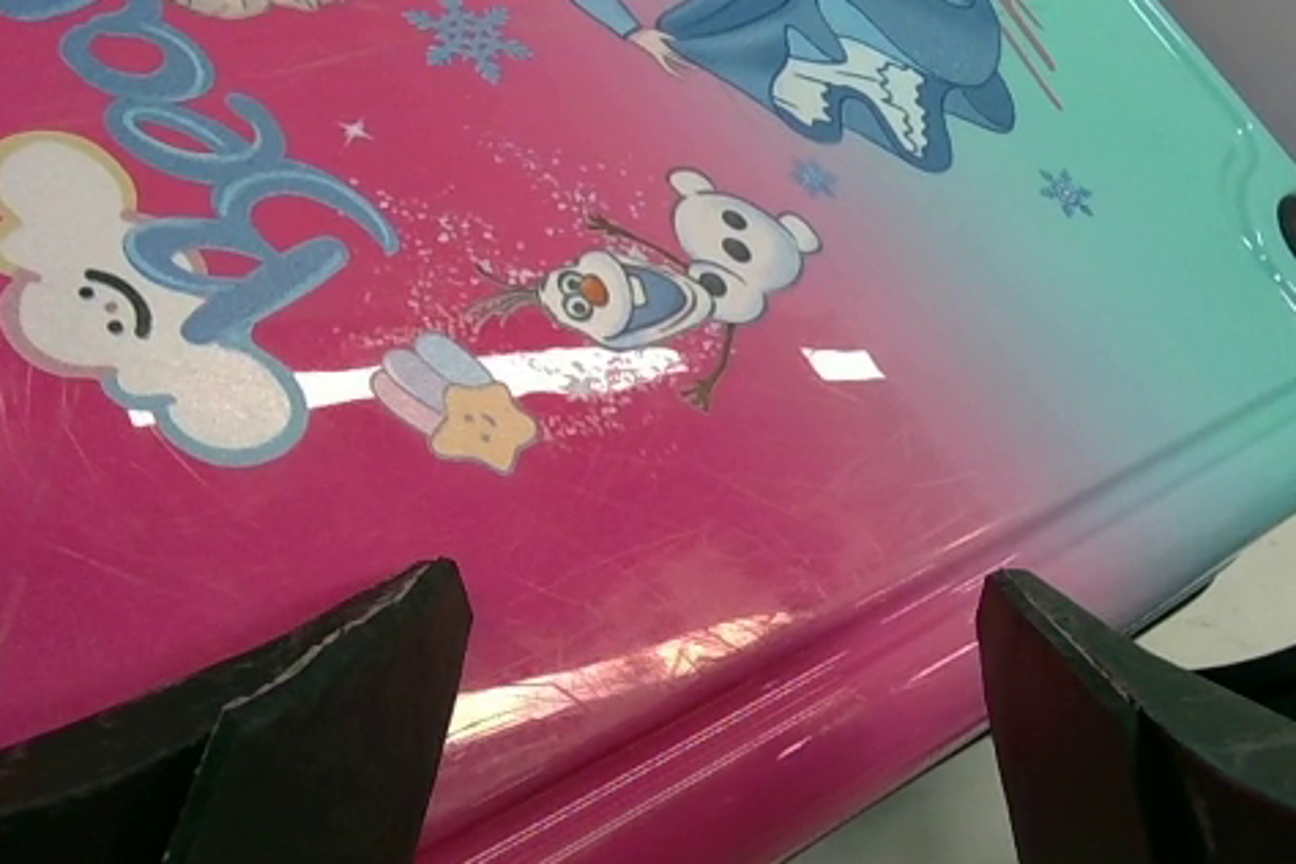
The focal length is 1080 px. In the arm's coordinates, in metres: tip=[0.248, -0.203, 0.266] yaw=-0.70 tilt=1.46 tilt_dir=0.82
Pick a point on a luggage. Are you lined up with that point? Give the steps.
Luggage: pixel (723, 351)
Where the gripper would land if lowered straight down: (671, 636)
Gap right in the picture ≈ 0.007 m
Gap up in the picture ≈ 0.054 m
Picture right, in the arm's axes = (cos(yaw), sin(yaw)) = (cos(-0.70), sin(-0.70)) = (0.765, -0.644)
Picture up, in the arm's axes = (-sin(yaw), cos(yaw)) = (0.644, 0.765)
Move = gap right × picture right + gap up × picture up = 0.007 × (0.765, -0.644) + 0.054 × (0.644, 0.765) = (0.040, 0.037) m
Target = tip + move = (0.248, -0.203) + (0.040, 0.037) = (0.288, -0.166) m
Length of the move = √(0.040² + 0.037²) = 0.054 m
Lined up (within 0.02 m)? 0.054 ≥ 0.02, so no
